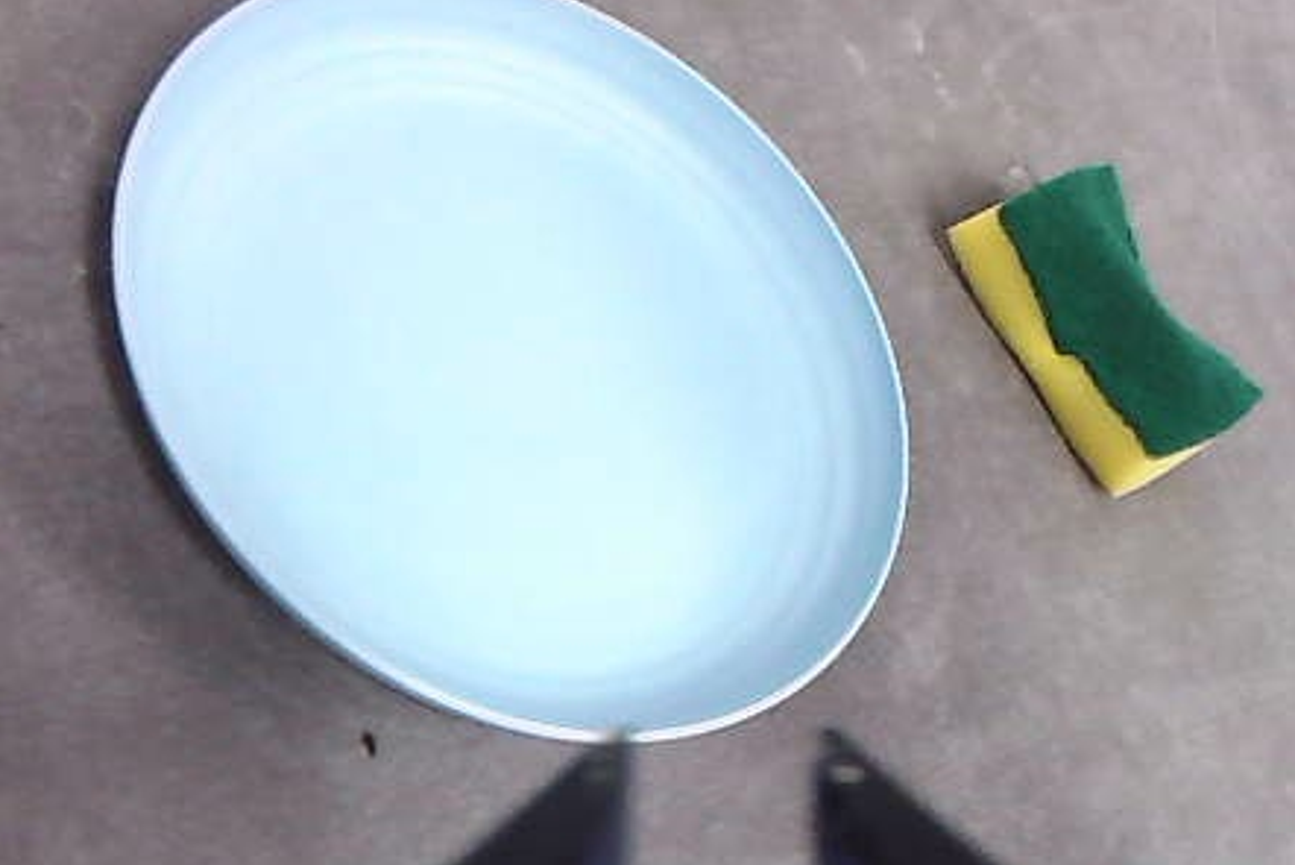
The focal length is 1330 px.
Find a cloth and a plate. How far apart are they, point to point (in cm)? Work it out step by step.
Cloth: pixel (1108, 326), depth ≈ 43.5 cm
Plate: pixel (499, 341), depth ≈ 32.9 cm
Gap across the image ≈ 18.2 cm
Depth gap = 43.5 − 32.9 = 10.6 cm
Total distance = √(gap across the image² + depth gap²) = √(18.2² + 10.6²) = 21.1 cm
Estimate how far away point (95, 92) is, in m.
0.301
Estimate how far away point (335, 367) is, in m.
0.302
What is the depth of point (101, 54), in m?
0.305
